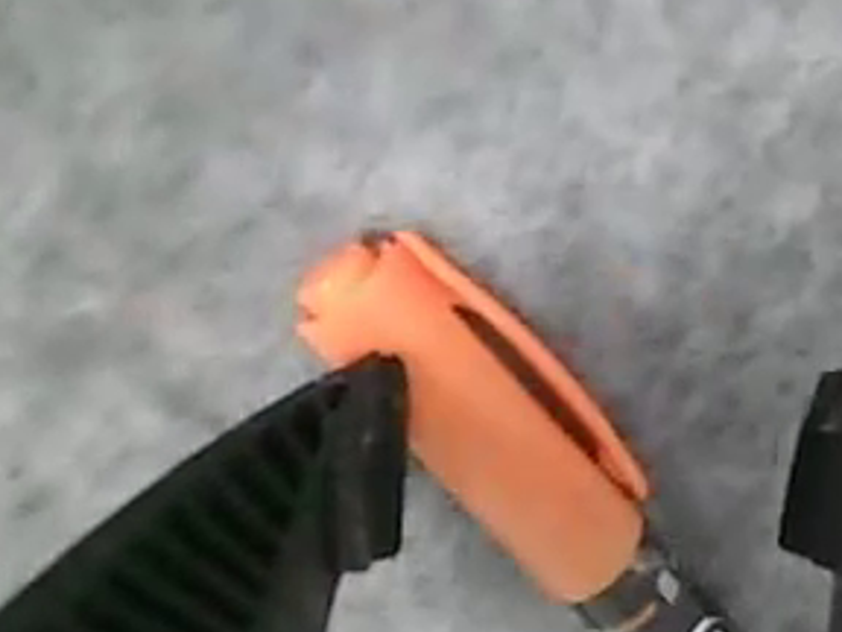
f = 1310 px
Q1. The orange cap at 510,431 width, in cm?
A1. around 1.6 centimeters

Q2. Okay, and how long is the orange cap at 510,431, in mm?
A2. around 41 millimeters

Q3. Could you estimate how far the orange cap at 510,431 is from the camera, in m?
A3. around 0.123 meters

